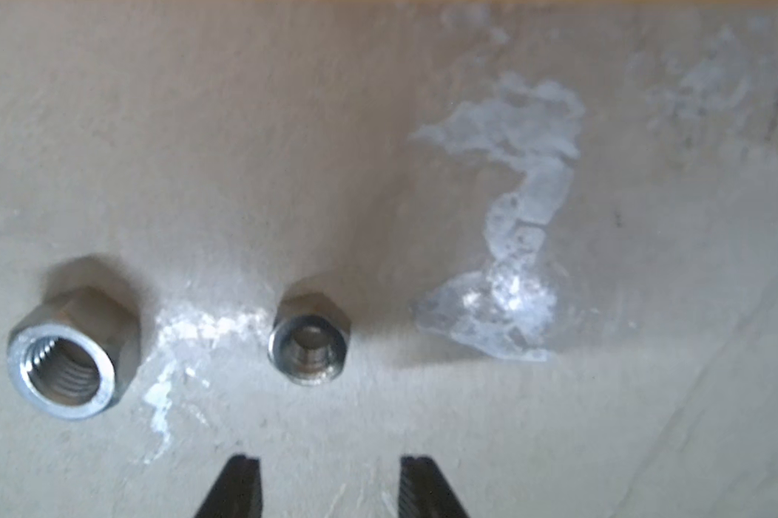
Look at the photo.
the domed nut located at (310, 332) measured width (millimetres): 17
